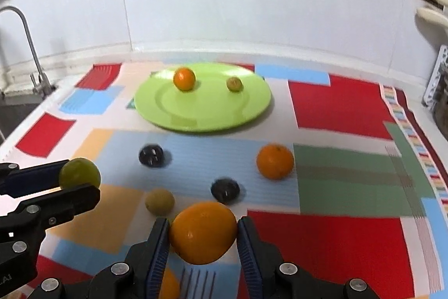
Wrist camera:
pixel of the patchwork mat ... x=336, y=242
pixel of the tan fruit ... x=160, y=201
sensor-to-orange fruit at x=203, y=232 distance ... 10.6 cm
